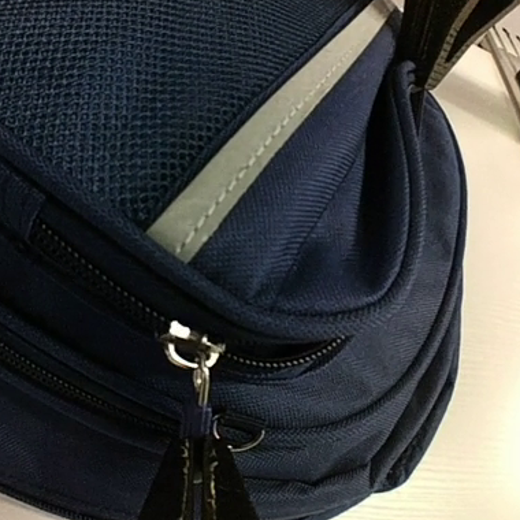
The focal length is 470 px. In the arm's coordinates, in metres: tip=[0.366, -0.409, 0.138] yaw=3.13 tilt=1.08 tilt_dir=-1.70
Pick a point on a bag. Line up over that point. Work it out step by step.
Bag: at (103, 153)
Spot straight below the gripper: (146, 483)
Error right in the picture: about -0.029 m
Error up in the picture: about 0.050 m
Picture right, in the arm's axes = (cos(yaw), sin(yaw)) = (cos(3.13), sin(3.13)) = (-1.000, 0.012)
Picture up, in the arm's axes = (-sin(yaw), cos(yaw)) = (-0.012, -1.000)
Move = error right * picture right + error up * picture up = -0.029 * (-1.000, 0.012) + 0.050 * (-0.012, -1.000) = (0.028, -0.050) m
Goal = tip + move = (0.366, -0.409) + (0.028, -0.050) = (0.394, -0.459) m
Length of the move = sqrt(0.028^2 + (-0.050)^2) = 0.057 m
Already lined up (within 0.02 m)? 0.057 >= 0.02, so no
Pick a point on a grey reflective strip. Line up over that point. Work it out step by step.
Grey reflective strip: at (192, 219)
Spot straight below the gripper: (146, 483)
Error right in the picture: about -0.009 m (measured parallel to the ground, though from here the point appears right of the landing spot)
Error up in the picture: about 0.040 m
Picture right, in the arm's axes = (cos(yaw), sin(yaw)) = (cos(3.13), sin(3.13)) = (-1.000, 0.012)
Picture up, in the arm's axes = (-sin(yaw), cos(yaw)) = (-0.012, -1.000)
Move = error right * picture right + error up * picture up = -0.009 * (-1.000, 0.012) + 0.040 * (-0.012, -1.000) = (0.009, -0.040) m
Goal = tip + move = (0.366, -0.409) + (0.009, -0.040) = (0.375, -0.449) m
Length of the move = sqrt(0.009^2 + (-0.040)^2) = 0.041 m
Already lined up (within 0.02 m)? 0.041 >= 0.02, so no
